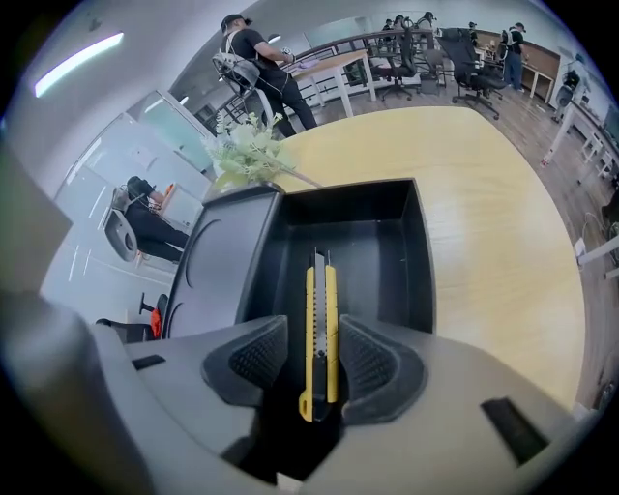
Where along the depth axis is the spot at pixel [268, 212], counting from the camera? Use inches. around 4.6 in
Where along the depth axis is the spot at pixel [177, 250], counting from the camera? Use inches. around 45.4 in
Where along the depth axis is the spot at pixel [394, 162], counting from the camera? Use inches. around 6.2 in
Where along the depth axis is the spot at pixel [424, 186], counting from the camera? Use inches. around 5.1 in
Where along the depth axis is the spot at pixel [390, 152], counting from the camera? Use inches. around 6.5 in
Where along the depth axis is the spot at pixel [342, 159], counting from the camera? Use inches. around 7.6 in
